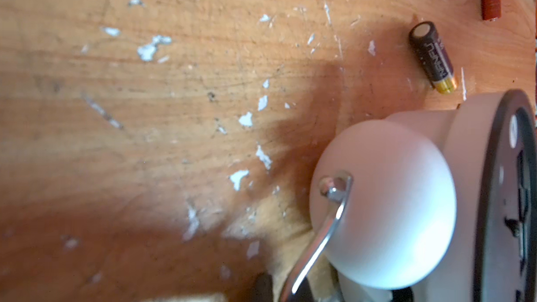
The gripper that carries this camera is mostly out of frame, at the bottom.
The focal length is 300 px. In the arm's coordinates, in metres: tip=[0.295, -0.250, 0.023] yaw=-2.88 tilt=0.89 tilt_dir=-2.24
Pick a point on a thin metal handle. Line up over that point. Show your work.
Thin metal handle: pixel (336, 187)
Going straight down, the gripper lands at: (273, 281)
Offset right in the picture ≈ 0.005 m
Offset up in the picture ≈ 0.033 m
Picture right, in the arm's axes = (cos(yaw), sin(yaw)) = (cos(-2.88), sin(-2.88)) = (-0.966, -0.259)
Picture up, in the arm's axes = (-sin(yaw), cos(yaw)) = (0.259, -0.966)
Move = offset right × picture right + offset up × picture up = 0.005 × (-0.966, -0.259) + 0.033 × (0.259, -0.966) = (0.004, -0.033) m
Goal = tip + move = (0.295, -0.250) + (0.004, -0.033) = (0.299, -0.283) m
Length of the move = √(0.004² + (-0.033)²) = 0.033 m
Lined up already (within 0.02 m)? 0.033 ≥ 0.02, so no
